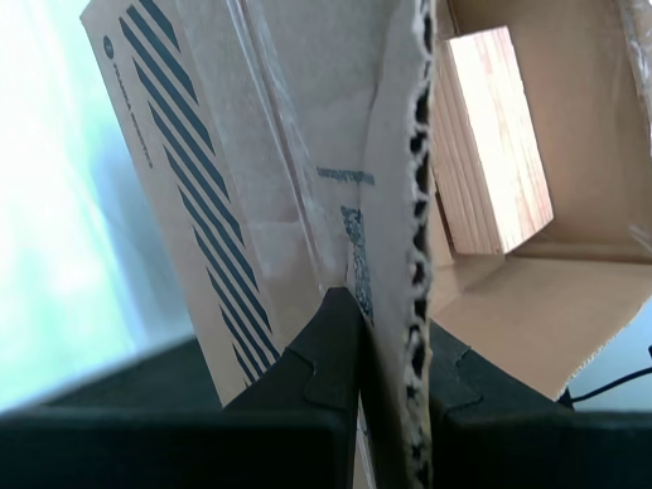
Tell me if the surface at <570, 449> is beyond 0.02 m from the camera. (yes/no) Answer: yes
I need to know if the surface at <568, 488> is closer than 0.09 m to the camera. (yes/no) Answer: yes
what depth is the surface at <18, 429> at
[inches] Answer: Somewhere near 1.3 in.
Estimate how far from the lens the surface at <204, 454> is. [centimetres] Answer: 3.5 cm, roughly.
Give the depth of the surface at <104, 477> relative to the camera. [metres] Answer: 0.036 m or so.
